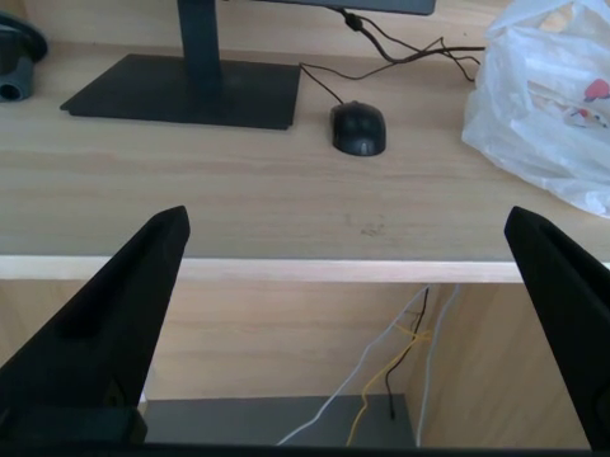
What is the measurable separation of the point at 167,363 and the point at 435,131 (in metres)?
0.928

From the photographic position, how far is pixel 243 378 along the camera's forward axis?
1141 mm

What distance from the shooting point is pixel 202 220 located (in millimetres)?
292

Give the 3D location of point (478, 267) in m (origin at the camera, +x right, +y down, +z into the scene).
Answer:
(0.114, 0.026, 0.271)

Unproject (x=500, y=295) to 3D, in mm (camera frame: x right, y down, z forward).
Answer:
(341, 117, 717)

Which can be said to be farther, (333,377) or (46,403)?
(333,377)

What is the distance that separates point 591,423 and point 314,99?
461 millimetres

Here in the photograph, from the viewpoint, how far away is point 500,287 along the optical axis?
0.717 m

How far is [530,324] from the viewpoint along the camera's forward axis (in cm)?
63.4

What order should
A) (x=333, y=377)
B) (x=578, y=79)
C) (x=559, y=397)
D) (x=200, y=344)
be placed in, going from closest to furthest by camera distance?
(x=578, y=79) < (x=559, y=397) < (x=200, y=344) < (x=333, y=377)

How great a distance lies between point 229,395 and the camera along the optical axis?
1187mm

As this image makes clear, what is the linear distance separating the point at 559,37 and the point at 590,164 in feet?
0.849

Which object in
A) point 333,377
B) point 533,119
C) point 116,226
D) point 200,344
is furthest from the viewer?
point 333,377

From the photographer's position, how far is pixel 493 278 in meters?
0.275

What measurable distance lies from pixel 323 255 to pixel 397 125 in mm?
249

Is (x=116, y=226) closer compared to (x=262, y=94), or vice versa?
(x=116, y=226)

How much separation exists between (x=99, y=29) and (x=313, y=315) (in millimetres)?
701

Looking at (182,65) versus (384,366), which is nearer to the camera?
(182,65)

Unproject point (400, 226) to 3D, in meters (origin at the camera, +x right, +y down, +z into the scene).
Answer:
(0.069, -0.001, 0.300)

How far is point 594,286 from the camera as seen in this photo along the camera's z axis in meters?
0.095

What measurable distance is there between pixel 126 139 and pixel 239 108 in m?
0.117

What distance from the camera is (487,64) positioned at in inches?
16.68

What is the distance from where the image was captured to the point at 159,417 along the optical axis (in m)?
1.150
